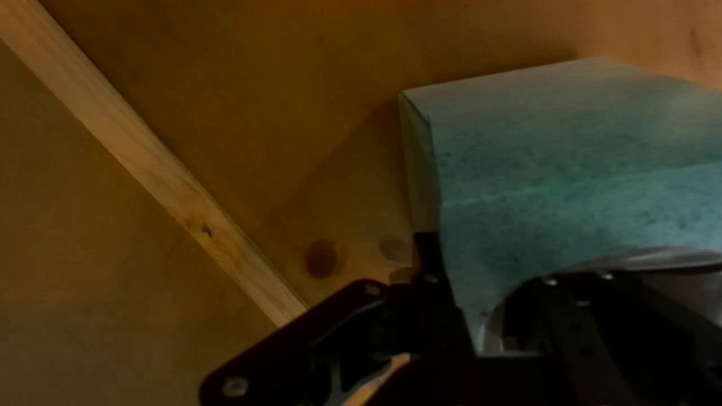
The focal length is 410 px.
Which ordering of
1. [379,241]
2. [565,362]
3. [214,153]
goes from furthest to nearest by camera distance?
1. [379,241]
2. [214,153]
3. [565,362]

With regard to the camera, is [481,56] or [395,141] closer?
[481,56]

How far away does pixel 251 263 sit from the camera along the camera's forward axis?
0.274 m

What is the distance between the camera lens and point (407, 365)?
3.66 inches

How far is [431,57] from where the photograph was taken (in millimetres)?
226

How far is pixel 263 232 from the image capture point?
274mm

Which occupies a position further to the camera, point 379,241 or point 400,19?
point 379,241

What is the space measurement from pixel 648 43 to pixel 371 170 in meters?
0.167

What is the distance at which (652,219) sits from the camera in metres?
0.119

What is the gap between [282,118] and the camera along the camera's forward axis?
23.9 centimetres

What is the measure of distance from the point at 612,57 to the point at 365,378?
0.727 feet

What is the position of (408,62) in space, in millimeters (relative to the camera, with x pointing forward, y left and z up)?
(227, -26, 78)

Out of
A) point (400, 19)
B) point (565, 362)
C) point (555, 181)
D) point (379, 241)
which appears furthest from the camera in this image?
point (379, 241)

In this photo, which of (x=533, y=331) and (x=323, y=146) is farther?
(x=323, y=146)

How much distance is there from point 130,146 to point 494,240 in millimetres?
200

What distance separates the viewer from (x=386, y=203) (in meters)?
0.269

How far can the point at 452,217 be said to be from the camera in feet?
0.389

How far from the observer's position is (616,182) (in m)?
0.115

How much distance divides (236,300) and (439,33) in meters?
0.197

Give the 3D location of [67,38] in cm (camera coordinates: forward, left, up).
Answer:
(21.3, 15.1, 8.6)

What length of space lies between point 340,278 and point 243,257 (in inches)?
2.79

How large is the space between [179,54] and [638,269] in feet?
0.746

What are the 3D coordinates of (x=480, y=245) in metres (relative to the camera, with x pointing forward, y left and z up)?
(0.123, -0.036, -0.012)
